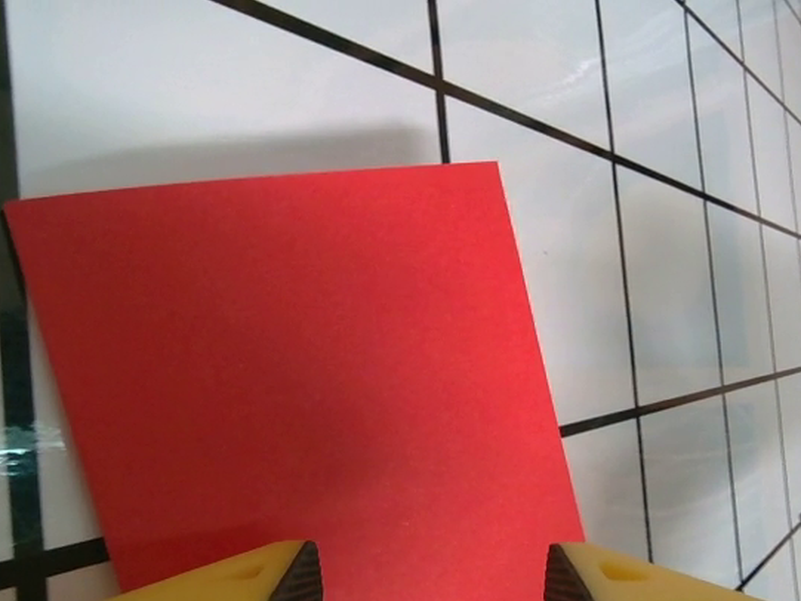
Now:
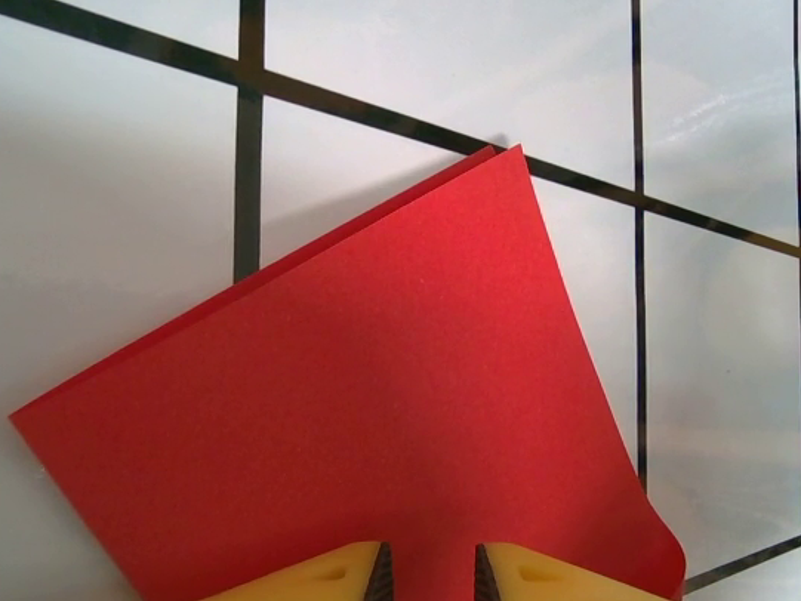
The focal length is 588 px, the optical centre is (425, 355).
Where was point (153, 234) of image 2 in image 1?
out of view
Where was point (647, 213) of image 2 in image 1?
[449, 98]
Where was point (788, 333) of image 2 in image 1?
[605, 227]
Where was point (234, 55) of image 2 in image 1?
out of view
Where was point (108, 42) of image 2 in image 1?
out of view
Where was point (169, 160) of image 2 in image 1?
out of view
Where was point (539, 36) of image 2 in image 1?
out of view
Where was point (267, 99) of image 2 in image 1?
out of view
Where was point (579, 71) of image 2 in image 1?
out of view
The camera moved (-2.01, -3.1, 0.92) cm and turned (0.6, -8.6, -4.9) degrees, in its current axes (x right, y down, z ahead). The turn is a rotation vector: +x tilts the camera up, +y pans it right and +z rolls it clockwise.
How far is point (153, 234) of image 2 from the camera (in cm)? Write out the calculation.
Match in image 1: out of view, so can't triangulate
Depth by eye ≈ 7.8 cm
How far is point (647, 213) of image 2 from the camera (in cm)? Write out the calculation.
Match in image 1: (449, 98)
Lens distortion: small
Corrected for the turn = (449, 98) rotated by (-0.6, 8.6, 4.9) degrees = (560, 107)
Shift in y = 107 − 213 = -106 px
Pixels from centre = 107 − 355 = -248 px
Depth = (focal length × move down − pixels from centre × move ahead) ÷ shift = (588 × (-3.1) − (-248) × 0.92) ÷ (-106) = (-1822.8 − (-228.16)) ÷ (-106) = -1594.64 ÷ (-106) = 15.0 cm
